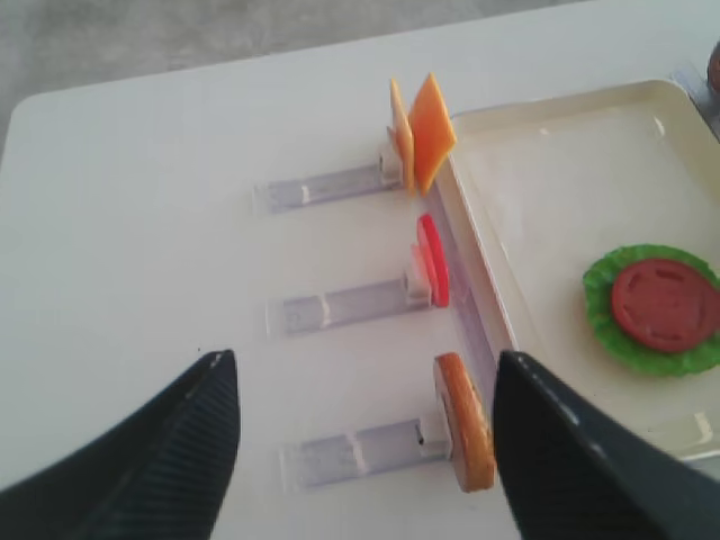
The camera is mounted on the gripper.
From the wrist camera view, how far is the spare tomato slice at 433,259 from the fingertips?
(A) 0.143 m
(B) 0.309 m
(B)
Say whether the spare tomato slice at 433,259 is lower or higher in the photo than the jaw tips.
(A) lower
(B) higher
(B)
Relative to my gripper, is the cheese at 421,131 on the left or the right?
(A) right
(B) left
(A)
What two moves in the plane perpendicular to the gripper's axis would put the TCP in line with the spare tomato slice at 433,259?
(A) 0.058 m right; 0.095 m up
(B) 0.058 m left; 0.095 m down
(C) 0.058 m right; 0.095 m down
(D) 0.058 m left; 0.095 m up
(C)
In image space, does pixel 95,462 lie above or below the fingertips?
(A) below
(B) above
(A)
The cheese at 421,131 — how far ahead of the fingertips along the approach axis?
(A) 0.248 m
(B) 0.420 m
(B)
